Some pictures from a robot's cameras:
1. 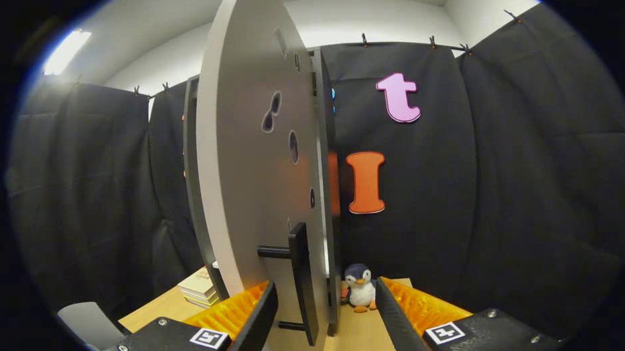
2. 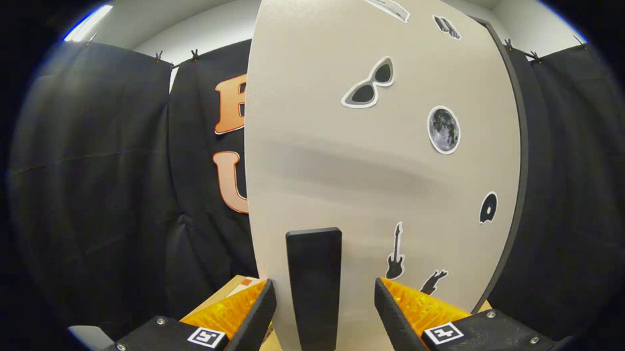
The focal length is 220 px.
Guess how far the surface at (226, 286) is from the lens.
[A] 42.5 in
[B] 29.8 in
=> [B]
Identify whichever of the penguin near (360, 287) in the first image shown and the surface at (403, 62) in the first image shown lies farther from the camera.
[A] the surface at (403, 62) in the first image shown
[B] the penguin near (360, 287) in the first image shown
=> [A]
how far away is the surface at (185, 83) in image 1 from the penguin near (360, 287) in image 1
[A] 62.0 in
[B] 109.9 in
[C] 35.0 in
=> [A]
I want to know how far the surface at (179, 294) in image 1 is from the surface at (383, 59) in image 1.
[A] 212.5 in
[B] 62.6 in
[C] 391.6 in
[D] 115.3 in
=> [B]
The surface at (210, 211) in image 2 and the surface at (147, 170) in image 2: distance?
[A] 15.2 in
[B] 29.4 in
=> [A]
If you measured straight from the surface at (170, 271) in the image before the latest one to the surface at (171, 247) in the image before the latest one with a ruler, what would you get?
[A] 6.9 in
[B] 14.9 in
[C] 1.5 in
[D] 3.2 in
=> [A]
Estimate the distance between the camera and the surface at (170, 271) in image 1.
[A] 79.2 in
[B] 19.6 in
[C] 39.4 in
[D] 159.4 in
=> [C]
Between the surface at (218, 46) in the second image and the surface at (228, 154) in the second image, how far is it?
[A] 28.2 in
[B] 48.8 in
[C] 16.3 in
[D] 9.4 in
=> [A]
